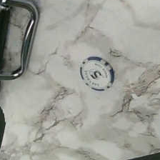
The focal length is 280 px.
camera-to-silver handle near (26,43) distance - 32.5 cm
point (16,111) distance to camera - 41.1 cm
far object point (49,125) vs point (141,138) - point (49,125)
